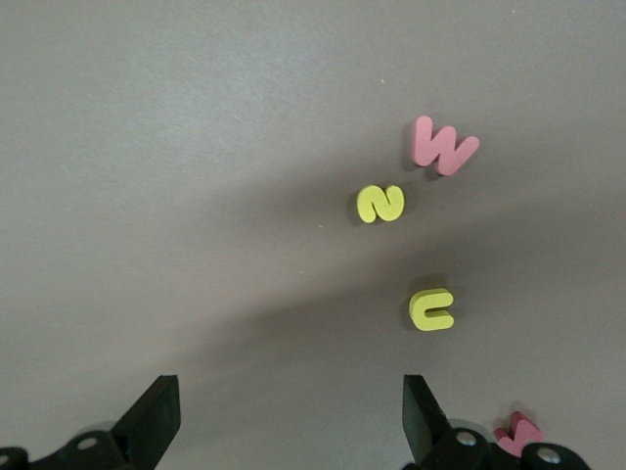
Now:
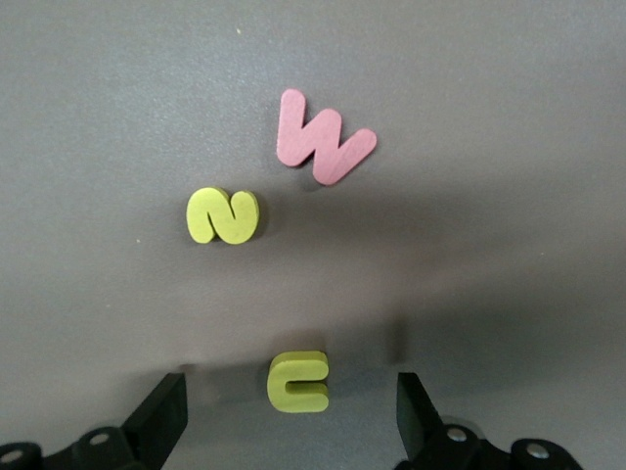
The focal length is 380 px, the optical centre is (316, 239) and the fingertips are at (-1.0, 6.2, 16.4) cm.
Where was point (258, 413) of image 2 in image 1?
[404, 334]
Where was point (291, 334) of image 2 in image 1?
[424, 278]
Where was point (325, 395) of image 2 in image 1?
[451, 316]
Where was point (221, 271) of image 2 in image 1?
[378, 240]
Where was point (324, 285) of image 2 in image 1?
[444, 244]
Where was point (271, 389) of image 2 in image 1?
[415, 315]
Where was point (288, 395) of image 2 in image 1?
[426, 318]
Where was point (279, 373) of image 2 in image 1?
[420, 304]
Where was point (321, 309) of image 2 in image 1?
[443, 259]
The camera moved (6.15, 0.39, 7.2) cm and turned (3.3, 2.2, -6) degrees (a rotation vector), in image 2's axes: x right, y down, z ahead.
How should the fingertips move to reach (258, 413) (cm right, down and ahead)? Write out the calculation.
Same point in image 1: (404, 334)
Lens distortion: small
With the camera's turn undone = (404, 334) rotated by (-3.3, -2.2, 6) degrees = (379, 365)
Disparity in x = 379 - 258 = 121 px
Pixels from centre = 379 - 316 = 63 px
Depth = (focal length * move right - pixels from centre * move ahead) / disparity = (380 * 6.15 - 63 * 7.2) / 121 = (2337 - 453.6) / 121 = 1883.4 / 121 = 15.6 cm
Right of the camera = (x - centre x) * depth / focal length = (258 - 316) * 15.6 / 380 = -2.4 cm
Down from the camera = (y - centre y) * depth / focal length = (413 - 239) * 15.6 / 380 = 7.1 cm
Offset = (right, down, depth) - fingertips = (-2.4, 7.1, 15.6) - (-1.0, 6.2, 16.4) = (-1.4, 0.9, -0.8) cm
Between the fingers? yes
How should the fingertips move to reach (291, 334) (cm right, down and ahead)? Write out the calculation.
Same point in image 1: (424, 278)
Lens distortion: small
With the camera's turn undone = (424, 278) rotated by (-3.3, -2.2, 6) degrees = (403, 310)
Disparity in x = 403 - 291 = 112 px
Pixels from centre = 403 - 316 = 87 px
Depth = (focal length * move right - pixels from centre * move ahead) / disparity = (380 * 6.15 - 87 * 7.2) / 112 = (2337 - 626.4) / 112 = 1710.6 / 112 = 15.3 cm
Right of the camera = (x - centre x) * depth / focal length = (291 - 316) * 15.3 / 380 = -1.0 cm
Down from the camera = (y - centre y) * depth / focal length = (334 - 239) * 15.3 / 380 = 3.8 cm
Offset = (right, down, depth) - fingertips = (-1.0, 3.8, 15.3) - (-1.0, 6.2, 16.4) = (0.0, -2.4, -1.1) cm
Between the fingers? no
